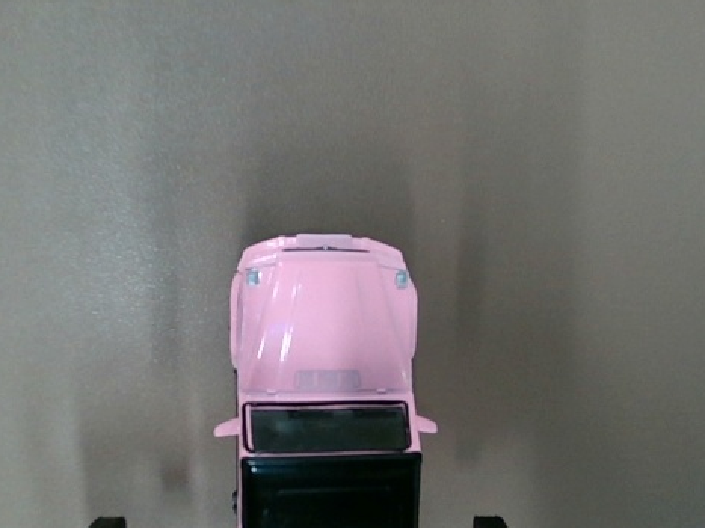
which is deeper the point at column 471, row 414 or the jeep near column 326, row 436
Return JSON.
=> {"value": "point at column 471, row 414"}
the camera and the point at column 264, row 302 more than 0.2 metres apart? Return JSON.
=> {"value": false}
